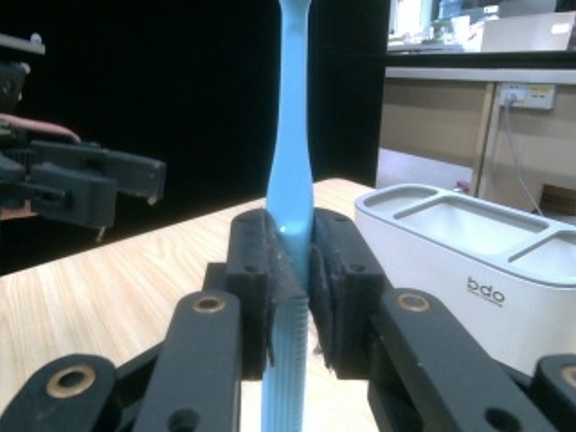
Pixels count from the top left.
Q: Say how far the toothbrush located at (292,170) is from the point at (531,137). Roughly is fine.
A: 170 centimeters.
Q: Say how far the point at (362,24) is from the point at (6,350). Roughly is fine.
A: 131 centimeters.
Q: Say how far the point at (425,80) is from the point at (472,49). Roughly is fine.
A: 23 centimeters.
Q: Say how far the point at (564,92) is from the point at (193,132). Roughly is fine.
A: 126 centimeters.
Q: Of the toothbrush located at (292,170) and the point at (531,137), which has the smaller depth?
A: The toothbrush located at (292,170).
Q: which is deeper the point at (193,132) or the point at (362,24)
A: The point at (362,24).
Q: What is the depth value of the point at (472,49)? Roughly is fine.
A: 173 centimeters.
